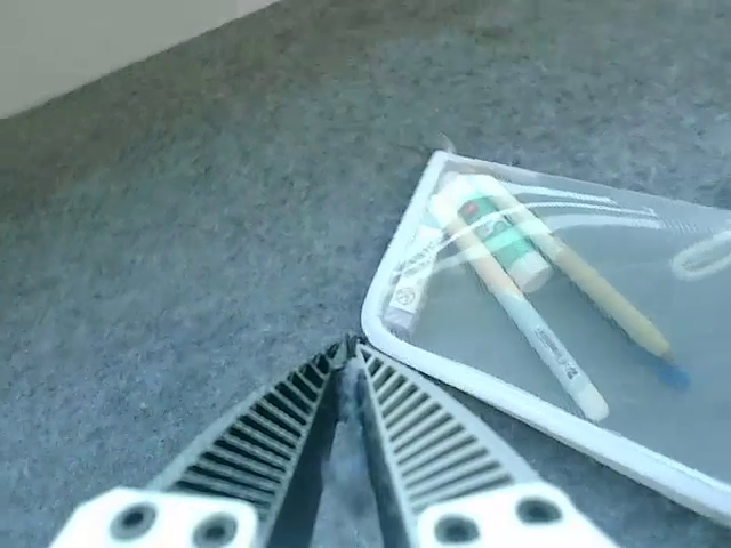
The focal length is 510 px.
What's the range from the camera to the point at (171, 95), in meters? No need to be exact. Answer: 0.44
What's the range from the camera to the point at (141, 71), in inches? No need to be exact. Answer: 19
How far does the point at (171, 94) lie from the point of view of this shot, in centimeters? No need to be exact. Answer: 44
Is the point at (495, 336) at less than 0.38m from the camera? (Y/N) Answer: Y
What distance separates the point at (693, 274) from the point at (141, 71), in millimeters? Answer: 463
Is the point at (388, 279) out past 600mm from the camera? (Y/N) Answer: N
